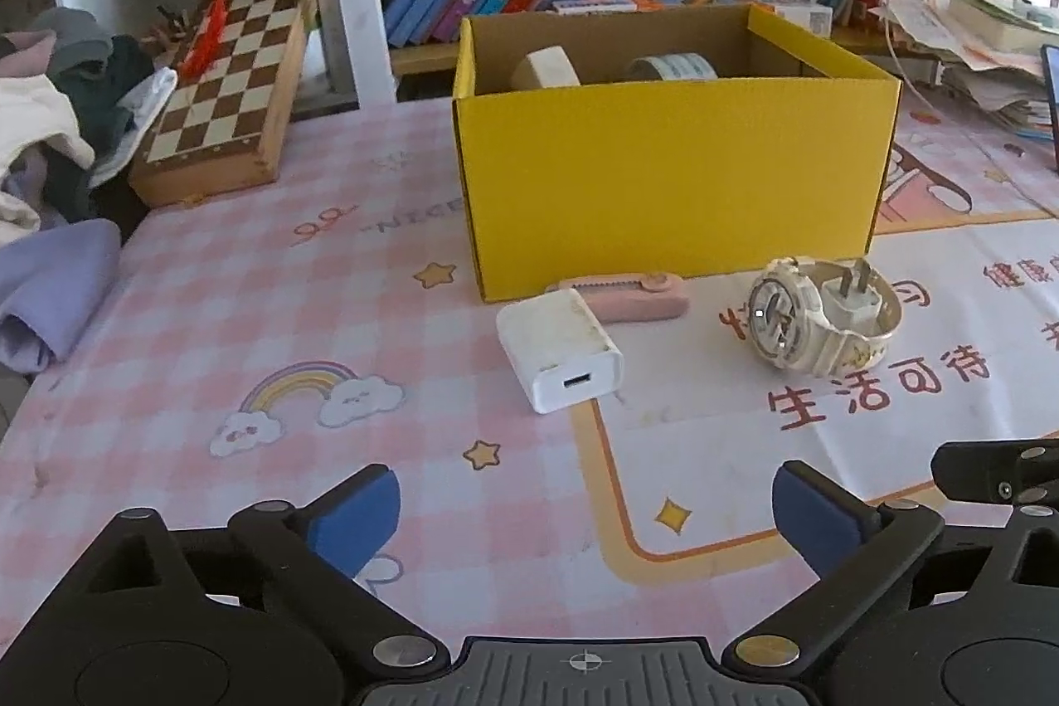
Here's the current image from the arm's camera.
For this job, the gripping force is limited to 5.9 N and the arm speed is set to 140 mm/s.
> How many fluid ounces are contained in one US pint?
One US pint contains 16 US fluid ounces.
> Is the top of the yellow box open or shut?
The top of the yellow box is open.
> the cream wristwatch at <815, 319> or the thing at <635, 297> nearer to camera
cream wristwatch
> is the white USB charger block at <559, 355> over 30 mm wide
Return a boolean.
True
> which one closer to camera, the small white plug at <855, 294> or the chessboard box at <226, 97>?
small white plug
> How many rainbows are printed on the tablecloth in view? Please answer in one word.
One
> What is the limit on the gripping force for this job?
5.9 N
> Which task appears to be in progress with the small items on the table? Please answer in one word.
Tidying
